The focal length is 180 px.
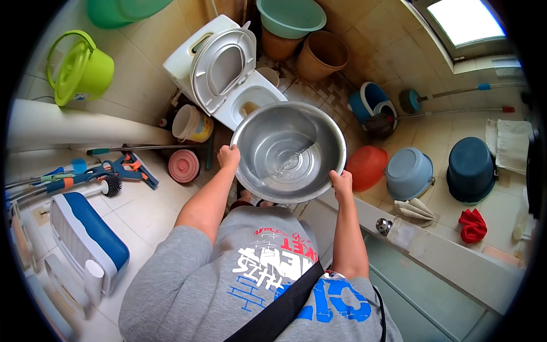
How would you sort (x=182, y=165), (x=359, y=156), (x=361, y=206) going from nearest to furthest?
1. (x=361, y=206)
2. (x=182, y=165)
3. (x=359, y=156)

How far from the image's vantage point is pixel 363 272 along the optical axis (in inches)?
13.72

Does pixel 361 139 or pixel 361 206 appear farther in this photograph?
pixel 361 139

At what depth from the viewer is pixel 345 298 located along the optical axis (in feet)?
0.669

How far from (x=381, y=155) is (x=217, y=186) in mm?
1169

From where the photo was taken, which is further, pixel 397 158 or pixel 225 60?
pixel 397 158

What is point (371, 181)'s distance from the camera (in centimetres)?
111.3

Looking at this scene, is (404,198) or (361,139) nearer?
(404,198)

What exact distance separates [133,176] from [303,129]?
2.665ft

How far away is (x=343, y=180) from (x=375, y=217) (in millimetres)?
302

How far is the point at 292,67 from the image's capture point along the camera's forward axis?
4.217 feet

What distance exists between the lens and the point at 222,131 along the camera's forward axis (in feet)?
4.198

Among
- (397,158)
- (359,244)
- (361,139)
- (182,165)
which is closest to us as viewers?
(359,244)

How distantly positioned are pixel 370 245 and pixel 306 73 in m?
1.201

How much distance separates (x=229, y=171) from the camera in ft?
1.719

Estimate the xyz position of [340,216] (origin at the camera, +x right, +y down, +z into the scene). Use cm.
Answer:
(19.7, 12.5, 48.2)

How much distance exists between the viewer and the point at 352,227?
44.4 centimetres

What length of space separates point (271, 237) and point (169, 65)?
2.336 feet

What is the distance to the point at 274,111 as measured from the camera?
68.7cm

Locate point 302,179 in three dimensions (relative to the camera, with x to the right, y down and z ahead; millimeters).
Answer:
(113, 21, 692)

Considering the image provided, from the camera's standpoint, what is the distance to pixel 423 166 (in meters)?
0.686

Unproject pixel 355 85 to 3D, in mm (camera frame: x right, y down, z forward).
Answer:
(759, -820, 1345)

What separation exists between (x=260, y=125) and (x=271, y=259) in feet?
1.768
